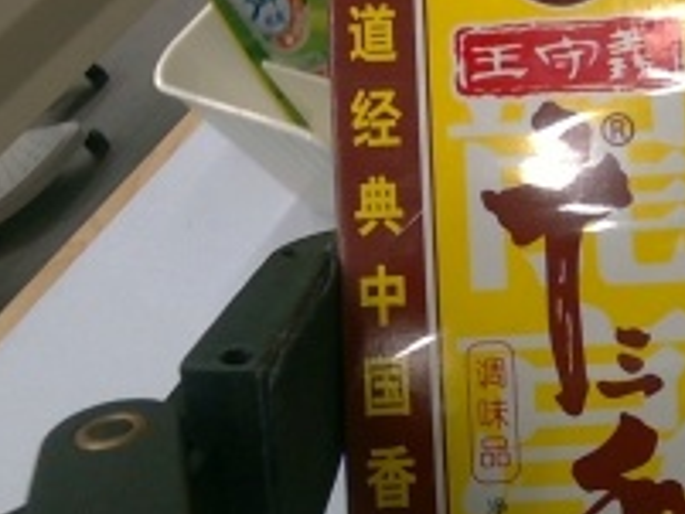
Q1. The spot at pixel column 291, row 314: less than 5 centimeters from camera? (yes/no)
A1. no

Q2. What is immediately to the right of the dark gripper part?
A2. A package with Chinese characters

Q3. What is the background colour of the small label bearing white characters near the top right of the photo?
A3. The background of the label is red.

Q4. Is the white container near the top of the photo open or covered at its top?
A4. Open

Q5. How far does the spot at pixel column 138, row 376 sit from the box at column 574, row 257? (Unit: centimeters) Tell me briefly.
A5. That's roughly 31.3 centimeters.

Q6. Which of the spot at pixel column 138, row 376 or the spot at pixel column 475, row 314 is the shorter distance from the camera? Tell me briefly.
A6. Looks like the spot at pixel column 475, row 314.

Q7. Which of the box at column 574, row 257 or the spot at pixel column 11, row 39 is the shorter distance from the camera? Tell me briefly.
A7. The box at column 574, row 257 is in front.

